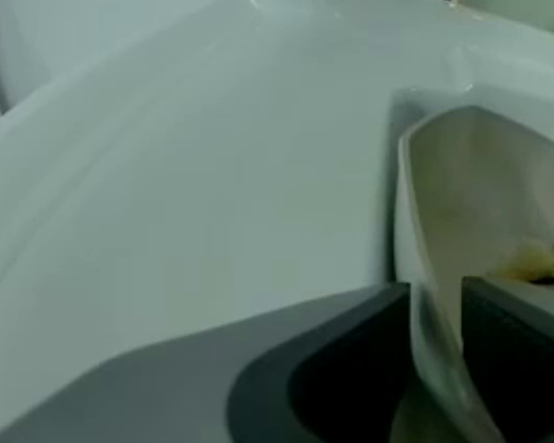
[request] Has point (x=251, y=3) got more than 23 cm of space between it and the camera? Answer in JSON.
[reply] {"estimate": true}
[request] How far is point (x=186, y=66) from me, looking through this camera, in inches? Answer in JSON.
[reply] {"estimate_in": 9.7}
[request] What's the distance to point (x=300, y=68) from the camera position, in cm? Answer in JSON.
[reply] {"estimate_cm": 25.3}
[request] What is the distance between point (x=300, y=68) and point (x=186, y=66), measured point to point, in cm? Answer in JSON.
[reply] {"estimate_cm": 9.0}
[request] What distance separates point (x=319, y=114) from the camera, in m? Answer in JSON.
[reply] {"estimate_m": 0.216}
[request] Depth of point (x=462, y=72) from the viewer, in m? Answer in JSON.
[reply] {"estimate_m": 0.240}
